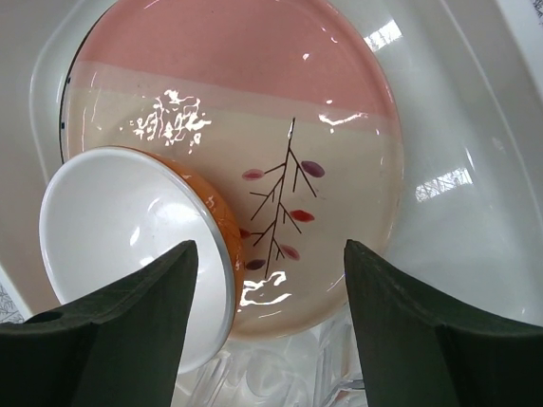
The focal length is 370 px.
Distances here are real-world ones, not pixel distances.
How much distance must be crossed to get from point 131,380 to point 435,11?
18.7cm

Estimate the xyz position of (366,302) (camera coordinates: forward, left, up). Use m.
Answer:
(0.114, -0.029, -0.030)

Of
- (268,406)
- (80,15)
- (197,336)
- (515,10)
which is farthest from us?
(80,15)

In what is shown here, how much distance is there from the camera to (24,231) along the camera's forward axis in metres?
0.228

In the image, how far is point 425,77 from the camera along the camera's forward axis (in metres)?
0.192

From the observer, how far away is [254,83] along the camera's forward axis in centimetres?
19.1

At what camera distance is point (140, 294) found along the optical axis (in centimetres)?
9.0

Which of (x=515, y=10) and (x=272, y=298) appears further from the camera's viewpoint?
(x=272, y=298)

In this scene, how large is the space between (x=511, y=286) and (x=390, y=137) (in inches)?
4.61

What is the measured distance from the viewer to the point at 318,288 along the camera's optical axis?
0.206 metres

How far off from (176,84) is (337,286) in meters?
0.142

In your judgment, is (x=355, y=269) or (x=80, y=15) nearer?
(x=355, y=269)

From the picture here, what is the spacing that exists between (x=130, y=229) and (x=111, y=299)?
0.139 m

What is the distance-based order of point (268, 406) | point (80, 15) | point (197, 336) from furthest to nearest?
point (80, 15) → point (268, 406) → point (197, 336)

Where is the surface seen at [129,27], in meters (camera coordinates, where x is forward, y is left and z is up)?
(0.206, 0.079, 0.098)

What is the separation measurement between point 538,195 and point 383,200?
0.066 meters

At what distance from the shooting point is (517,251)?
20.0 centimetres

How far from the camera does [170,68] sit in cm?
20.6

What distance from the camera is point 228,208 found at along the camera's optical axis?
20.4 centimetres

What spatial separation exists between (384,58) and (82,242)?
192mm

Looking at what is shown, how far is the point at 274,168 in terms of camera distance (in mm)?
198

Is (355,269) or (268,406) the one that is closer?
(355,269)

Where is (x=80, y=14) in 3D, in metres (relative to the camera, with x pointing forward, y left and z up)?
(0.230, 0.119, 0.118)
